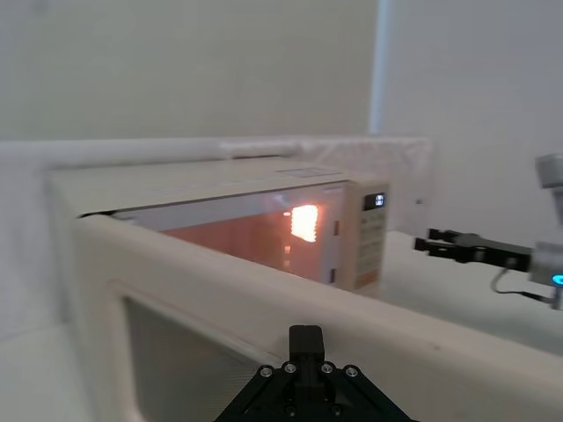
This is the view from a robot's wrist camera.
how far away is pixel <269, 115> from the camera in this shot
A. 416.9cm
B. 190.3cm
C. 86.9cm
C. 86.9cm
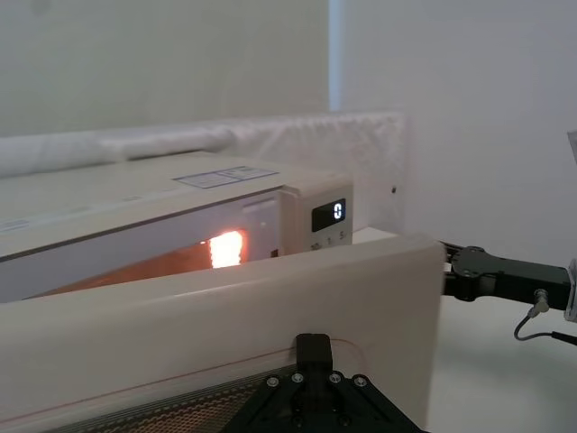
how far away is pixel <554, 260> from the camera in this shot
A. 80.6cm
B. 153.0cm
A. 80.6cm
